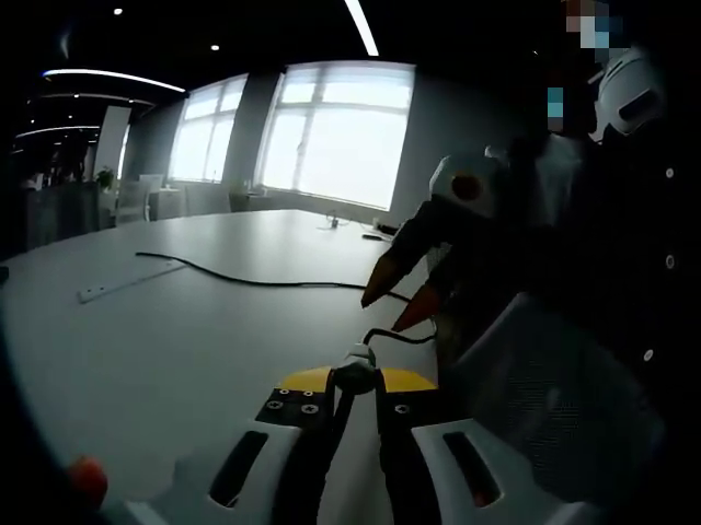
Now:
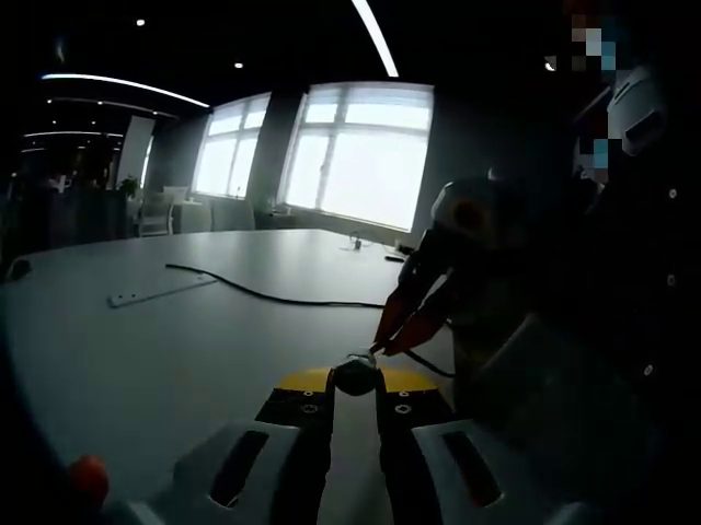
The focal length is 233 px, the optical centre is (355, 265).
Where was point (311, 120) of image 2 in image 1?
[288, 100]
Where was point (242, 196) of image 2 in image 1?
[218, 179]
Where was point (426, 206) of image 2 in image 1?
[408, 183]
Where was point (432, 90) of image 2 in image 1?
[413, 69]
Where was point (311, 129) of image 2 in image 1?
[288, 109]
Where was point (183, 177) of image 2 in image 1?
[159, 165]
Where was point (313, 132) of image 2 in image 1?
[290, 112]
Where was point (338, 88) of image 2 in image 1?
[316, 67]
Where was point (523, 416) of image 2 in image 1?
[513, 406]
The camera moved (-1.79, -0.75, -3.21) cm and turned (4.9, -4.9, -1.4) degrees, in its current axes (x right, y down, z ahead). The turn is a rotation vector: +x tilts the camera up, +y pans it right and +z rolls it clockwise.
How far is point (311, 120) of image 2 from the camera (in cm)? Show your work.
Same point in image 1: (288, 100)
Lens distortion: too large to triangulate
Depth ≈ 268.3 cm
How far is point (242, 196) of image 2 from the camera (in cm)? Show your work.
Same point in image 1: (218, 179)
Lens distortion: too large to triangulate
Depth ≈ 324.3 cm
